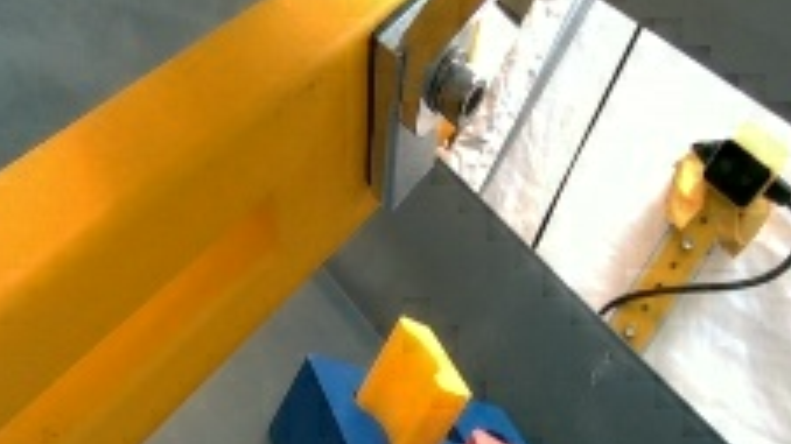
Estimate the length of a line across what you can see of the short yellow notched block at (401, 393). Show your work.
Real span ≈ 5.6 cm
Edge pixels: (370, 375), (454, 425)
Span in the image = √((454 − 370)² + (425 − 375)²) = 98 px
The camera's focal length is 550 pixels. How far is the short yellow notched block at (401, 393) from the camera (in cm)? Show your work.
Distance from the camera = focal length × real span ÷ span in the image = 550 × 5.6 ÷ 98 = 31.4 cm
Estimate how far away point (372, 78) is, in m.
0.12
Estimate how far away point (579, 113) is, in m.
0.61
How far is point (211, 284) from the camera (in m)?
0.11
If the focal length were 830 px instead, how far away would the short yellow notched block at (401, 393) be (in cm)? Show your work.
Distance from the camera = focal length × real span ÷ span in the image = 830 × 5.6 ÷ 98 = 47.4 cm
